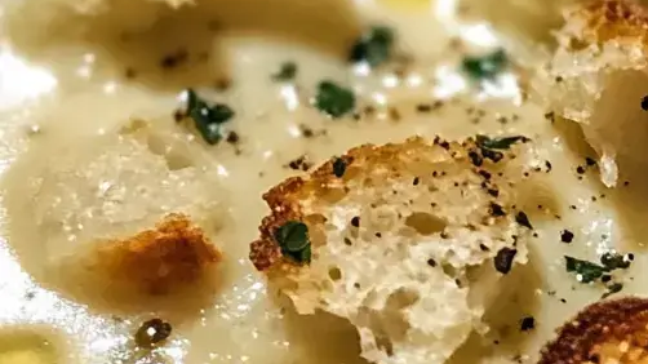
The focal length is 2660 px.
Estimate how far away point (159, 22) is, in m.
0.28
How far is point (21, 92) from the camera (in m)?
0.28
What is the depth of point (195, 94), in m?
0.28
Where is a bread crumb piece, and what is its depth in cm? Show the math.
Location: (396, 247)
Edge pixels: (253, 247), (524, 247)
Size in pixels = 524 - 253 = 271 px
Real size ≈ 2.5 cm
Depth = focal length * real size / size in pixels = 2660 * 2.5 / 271 = 24.5 cm
